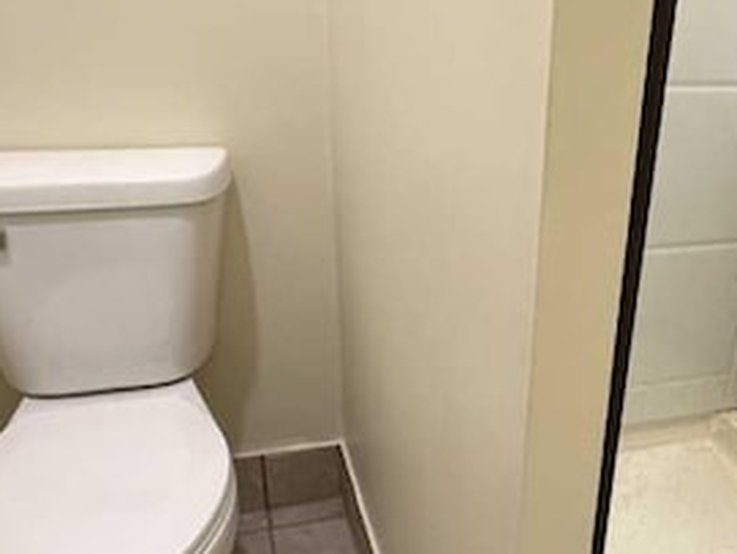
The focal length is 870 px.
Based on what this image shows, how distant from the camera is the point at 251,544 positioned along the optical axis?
1.89 m

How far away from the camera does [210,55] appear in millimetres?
1645

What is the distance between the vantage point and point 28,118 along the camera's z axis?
1.63m

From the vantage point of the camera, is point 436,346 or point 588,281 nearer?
point 588,281

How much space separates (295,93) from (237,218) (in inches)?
10.3

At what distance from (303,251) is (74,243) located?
44 centimetres

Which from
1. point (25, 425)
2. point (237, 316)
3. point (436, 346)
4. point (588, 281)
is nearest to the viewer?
point (588, 281)

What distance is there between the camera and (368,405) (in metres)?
1.61

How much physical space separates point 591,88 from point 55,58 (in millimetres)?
1180

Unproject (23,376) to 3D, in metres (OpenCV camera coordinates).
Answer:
(-0.57, 0.18, 1.61)

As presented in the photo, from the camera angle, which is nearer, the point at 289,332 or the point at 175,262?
the point at 175,262

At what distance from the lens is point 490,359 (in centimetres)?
85

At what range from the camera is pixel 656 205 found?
169cm

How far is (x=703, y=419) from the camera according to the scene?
173cm

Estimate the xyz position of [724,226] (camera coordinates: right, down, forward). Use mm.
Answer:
(729, -106, 1709)

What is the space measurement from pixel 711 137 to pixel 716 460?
2.14 ft

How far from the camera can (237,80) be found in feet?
5.47

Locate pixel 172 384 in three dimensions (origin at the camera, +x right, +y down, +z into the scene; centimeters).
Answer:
(-34, 20, 165)

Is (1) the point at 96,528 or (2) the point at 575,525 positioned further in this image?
(1) the point at 96,528

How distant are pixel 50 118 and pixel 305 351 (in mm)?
636

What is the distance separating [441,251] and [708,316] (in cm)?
97

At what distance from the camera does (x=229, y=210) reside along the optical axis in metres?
1.75

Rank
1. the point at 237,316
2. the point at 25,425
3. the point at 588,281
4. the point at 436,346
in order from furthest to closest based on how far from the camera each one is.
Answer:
the point at 237,316, the point at 25,425, the point at 436,346, the point at 588,281
